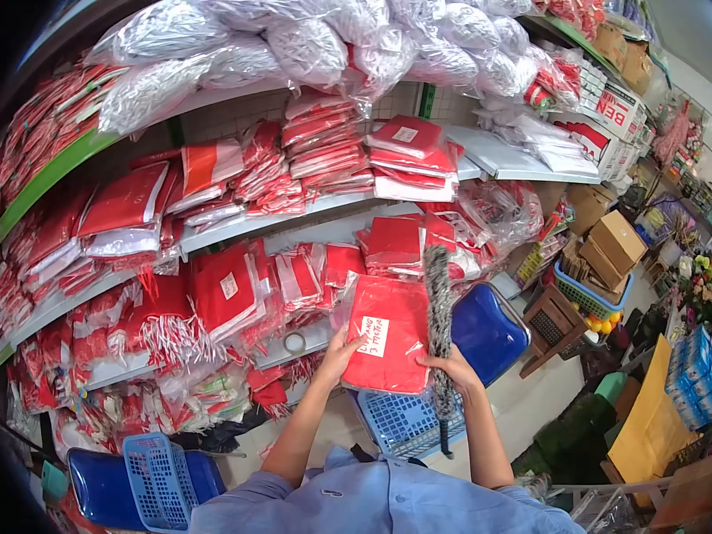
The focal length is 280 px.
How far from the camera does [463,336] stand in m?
1.37

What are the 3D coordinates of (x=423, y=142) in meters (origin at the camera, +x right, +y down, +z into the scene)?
(0.164, -0.319, 0.629)

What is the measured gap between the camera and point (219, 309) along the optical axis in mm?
724

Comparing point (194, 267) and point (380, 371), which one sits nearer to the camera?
point (380, 371)

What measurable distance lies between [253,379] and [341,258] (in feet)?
2.40

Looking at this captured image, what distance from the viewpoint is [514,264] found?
68.32 inches

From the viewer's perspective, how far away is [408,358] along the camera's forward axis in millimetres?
480

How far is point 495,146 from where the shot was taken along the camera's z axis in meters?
0.93

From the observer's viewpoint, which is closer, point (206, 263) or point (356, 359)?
point (356, 359)

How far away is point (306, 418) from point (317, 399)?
1.65 inches

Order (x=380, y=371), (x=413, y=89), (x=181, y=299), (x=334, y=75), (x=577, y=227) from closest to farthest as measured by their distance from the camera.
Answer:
(x=334, y=75) → (x=380, y=371) → (x=181, y=299) → (x=413, y=89) → (x=577, y=227)

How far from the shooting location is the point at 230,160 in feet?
1.56

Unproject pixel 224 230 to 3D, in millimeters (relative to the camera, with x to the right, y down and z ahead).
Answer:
(-288, -77, 545)

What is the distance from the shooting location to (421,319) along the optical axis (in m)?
0.53

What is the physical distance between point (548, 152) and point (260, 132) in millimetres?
1060

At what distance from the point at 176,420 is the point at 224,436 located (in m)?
0.29

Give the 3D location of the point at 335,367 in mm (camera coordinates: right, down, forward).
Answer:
(-40, 179, 468)

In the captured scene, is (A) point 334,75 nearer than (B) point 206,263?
Yes

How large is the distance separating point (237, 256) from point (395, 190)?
1.765 feet

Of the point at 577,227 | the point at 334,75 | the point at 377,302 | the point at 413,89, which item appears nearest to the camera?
the point at 334,75

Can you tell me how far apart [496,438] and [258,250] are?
2.631 feet

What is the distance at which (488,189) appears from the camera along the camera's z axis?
124.7cm

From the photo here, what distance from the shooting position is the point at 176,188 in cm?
47.5
